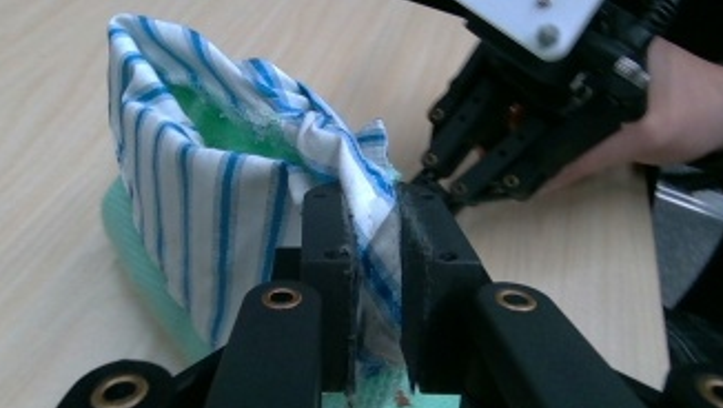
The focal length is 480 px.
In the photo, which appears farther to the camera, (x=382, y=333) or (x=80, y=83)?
(x=80, y=83)

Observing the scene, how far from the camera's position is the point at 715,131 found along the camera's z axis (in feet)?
0.77

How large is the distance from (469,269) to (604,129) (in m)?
0.15

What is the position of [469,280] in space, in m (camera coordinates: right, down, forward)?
(0.017, 0.012, 0.078)

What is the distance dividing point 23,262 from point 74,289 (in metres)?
0.03

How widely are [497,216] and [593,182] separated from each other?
0.260ft

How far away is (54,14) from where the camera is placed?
0.31 metres

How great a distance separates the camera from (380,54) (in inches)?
14.05

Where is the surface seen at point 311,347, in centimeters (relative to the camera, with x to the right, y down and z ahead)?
(-0.6, 1.8, 6.1)

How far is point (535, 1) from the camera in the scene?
0.16 meters

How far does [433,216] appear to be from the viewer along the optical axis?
92 mm

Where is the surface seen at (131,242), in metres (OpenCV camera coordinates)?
(-0.108, 0.018, 0.219)

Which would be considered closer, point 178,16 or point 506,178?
point 506,178

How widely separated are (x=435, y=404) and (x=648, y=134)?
15.0cm

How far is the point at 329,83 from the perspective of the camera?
0.33 meters

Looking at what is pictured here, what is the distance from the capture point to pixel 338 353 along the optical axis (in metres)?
0.08

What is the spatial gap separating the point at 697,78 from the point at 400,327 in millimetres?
215

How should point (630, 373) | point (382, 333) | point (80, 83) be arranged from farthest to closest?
point (80, 83), point (630, 373), point (382, 333)

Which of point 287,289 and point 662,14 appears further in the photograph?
point 662,14

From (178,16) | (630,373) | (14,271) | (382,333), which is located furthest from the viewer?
(178,16)

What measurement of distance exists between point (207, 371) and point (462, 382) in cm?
4.1

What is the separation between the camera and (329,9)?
14.96 inches

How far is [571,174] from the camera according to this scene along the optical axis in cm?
22.7
